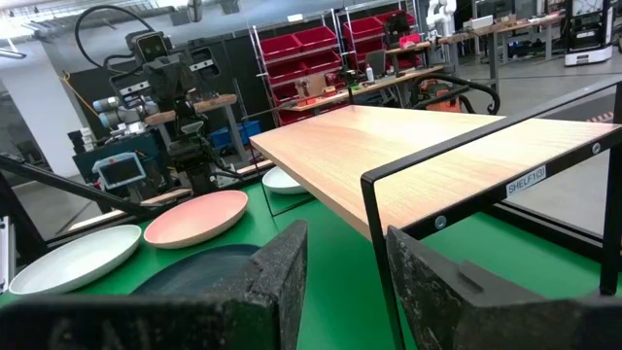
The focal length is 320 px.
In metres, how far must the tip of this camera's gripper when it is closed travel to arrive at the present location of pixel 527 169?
0.138

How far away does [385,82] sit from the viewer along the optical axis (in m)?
2.945

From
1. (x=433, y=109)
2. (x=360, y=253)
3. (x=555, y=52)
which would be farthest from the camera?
(x=555, y=52)

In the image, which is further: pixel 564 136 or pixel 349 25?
pixel 349 25

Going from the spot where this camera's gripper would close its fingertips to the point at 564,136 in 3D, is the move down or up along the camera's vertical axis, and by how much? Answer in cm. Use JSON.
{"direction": "up", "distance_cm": 4.5}

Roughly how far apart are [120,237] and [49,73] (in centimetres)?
418.3

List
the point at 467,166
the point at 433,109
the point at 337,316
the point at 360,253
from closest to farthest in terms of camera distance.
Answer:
1. the point at 467,166
2. the point at 337,316
3. the point at 360,253
4. the point at 433,109

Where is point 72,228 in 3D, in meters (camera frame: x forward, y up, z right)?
(0.695, -0.116, -0.534)

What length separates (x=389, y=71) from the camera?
337.6cm

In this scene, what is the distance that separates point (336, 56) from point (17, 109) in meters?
3.691

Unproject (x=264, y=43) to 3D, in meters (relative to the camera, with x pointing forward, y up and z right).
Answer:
(3.689, 1.563, -0.560)

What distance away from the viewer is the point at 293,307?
3.08 inches

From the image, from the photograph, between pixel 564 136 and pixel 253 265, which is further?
pixel 564 136

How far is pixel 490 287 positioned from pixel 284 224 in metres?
0.445

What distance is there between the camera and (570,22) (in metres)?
3.338

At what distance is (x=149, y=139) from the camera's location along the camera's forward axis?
2.281 meters

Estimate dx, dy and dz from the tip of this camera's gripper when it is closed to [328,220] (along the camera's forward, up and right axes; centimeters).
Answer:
(36.7, -4.7, 1.3)

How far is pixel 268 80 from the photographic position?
12.293 feet

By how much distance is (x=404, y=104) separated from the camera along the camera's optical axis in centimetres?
338.5

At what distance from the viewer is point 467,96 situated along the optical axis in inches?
126.17

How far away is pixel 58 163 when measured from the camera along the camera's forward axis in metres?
3.689

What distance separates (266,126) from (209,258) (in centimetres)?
347.7

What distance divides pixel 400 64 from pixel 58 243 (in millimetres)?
3707

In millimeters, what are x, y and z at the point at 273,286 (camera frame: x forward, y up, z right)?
(63, -22, -8)

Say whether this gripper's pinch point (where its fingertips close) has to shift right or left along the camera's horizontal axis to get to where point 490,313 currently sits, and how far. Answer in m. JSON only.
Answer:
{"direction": "right", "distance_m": 0.019}

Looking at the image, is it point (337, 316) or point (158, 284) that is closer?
point (337, 316)

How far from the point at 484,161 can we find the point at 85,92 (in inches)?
154.06
